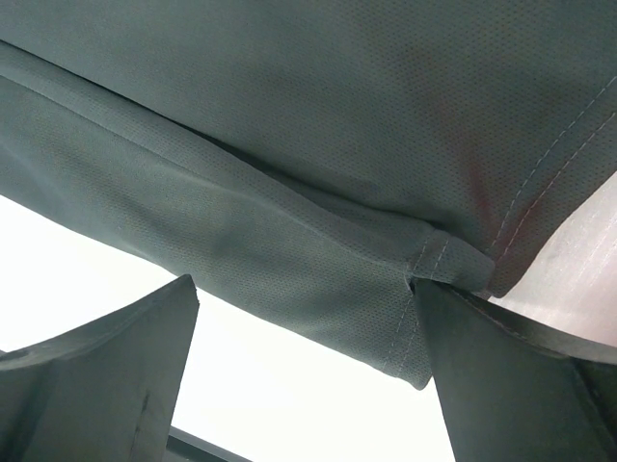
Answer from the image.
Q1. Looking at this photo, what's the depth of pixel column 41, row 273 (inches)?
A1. 10.2

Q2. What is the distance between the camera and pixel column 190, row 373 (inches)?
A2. 9.8

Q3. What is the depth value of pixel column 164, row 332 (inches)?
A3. 4.5

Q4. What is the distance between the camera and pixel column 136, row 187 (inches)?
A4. 7.7

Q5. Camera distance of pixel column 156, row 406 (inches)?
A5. 4.3

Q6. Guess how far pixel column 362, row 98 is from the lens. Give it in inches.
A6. 5.6

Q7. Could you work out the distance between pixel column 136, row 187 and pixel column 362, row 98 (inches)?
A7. 4.9

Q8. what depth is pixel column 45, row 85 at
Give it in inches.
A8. 7.4

